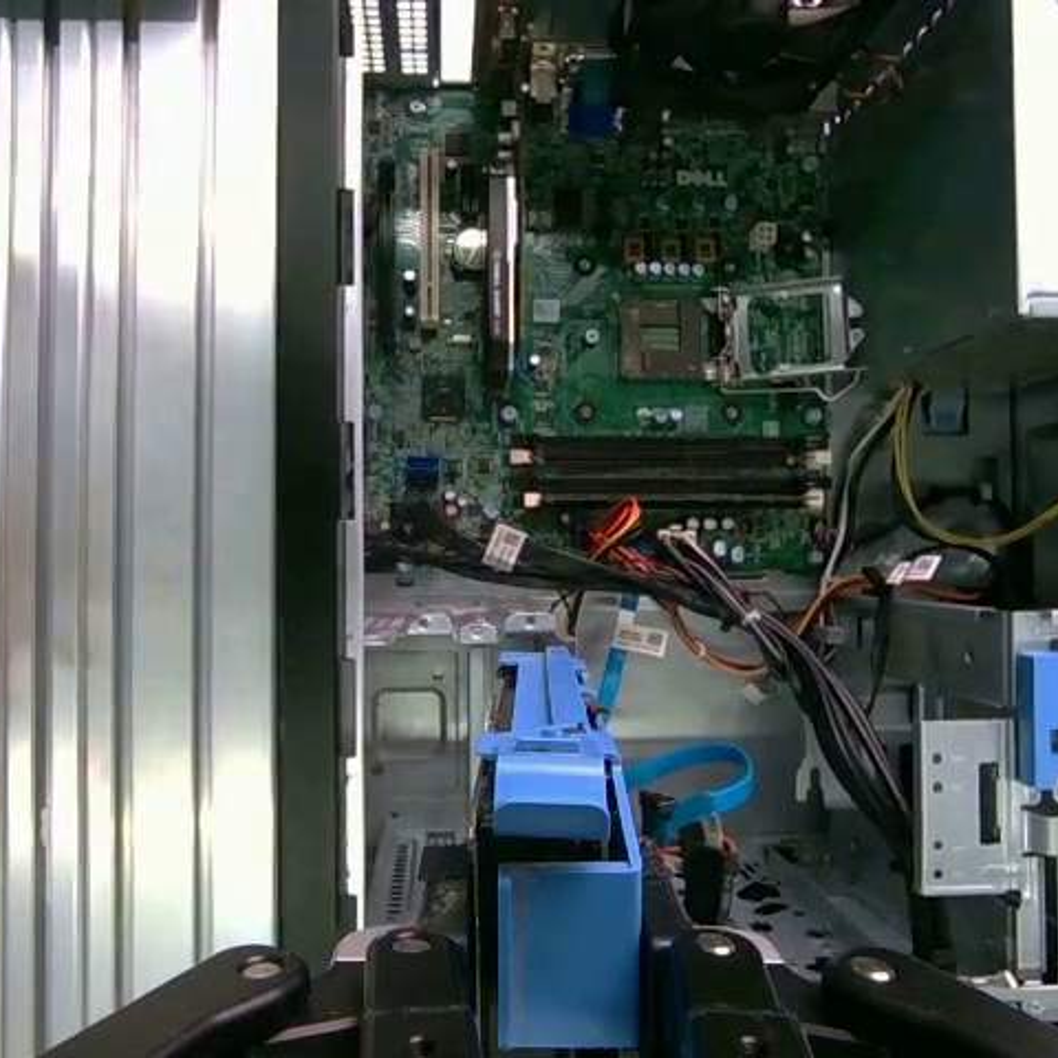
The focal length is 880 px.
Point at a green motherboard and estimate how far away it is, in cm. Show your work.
Pixel: (642, 221)
Edges: (586, 523), (603, 107)
Size in the image = sqrt((603 - 586)^2 + (523 - 107)^2) = 416 px
Real size: about 20.6 cm
Depth = focal length * real size / size in the image = 880 * 20.6 / 416 = 43.6 cm
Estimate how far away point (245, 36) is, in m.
0.450
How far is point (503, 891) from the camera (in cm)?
12.4
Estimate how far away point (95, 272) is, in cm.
44.3
